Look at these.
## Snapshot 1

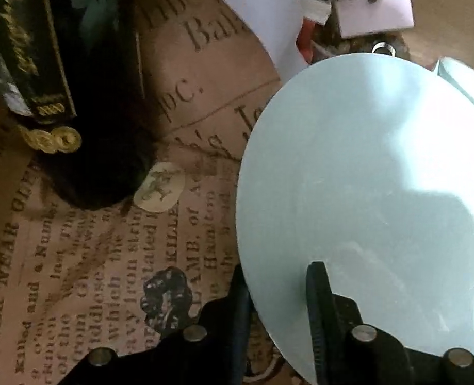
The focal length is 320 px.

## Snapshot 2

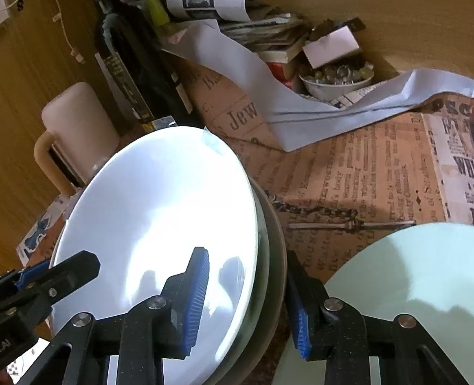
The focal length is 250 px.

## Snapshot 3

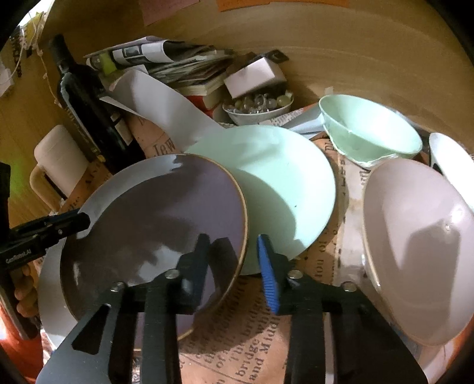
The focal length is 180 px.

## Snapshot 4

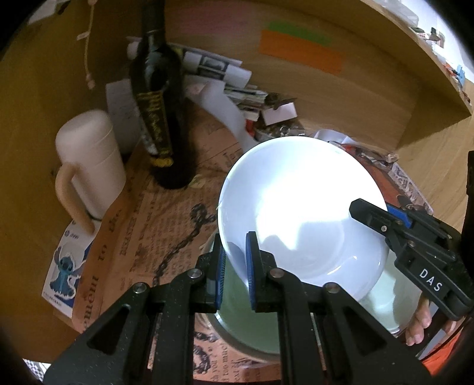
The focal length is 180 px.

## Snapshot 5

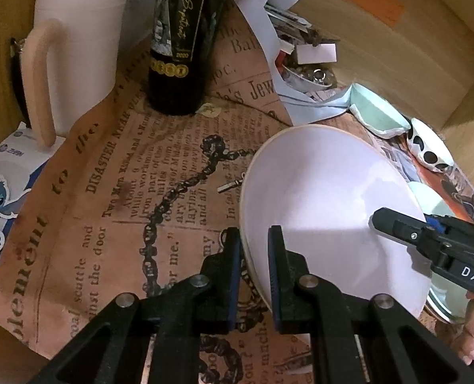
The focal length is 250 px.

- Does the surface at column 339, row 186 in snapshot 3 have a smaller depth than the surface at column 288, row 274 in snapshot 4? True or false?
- False.
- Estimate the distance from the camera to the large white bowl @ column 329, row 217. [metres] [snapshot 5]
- 0.188 meters.
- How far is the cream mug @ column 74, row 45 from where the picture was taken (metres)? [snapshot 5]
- 0.125 meters.
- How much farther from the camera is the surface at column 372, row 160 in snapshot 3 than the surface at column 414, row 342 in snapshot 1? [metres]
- 0.026 meters.
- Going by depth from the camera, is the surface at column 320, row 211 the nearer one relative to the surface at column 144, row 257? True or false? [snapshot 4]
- True.
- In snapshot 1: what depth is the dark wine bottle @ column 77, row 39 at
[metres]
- 0.095 meters.
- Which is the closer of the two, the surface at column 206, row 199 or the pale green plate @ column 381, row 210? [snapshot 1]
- The pale green plate @ column 381, row 210.
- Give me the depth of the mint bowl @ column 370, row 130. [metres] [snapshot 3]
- 0.183 meters.
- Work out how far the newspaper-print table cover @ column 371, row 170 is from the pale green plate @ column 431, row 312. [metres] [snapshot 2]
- 0.144 meters.
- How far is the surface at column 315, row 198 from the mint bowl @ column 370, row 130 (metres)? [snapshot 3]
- 0.151 meters.
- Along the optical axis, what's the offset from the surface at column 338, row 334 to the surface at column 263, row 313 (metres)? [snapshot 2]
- 0.028 meters.
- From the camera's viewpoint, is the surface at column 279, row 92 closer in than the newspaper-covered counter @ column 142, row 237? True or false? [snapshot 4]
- False.
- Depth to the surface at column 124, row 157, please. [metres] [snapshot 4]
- 0.278 meters.
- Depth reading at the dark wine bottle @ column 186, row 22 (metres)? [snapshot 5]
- 0.179 meters.
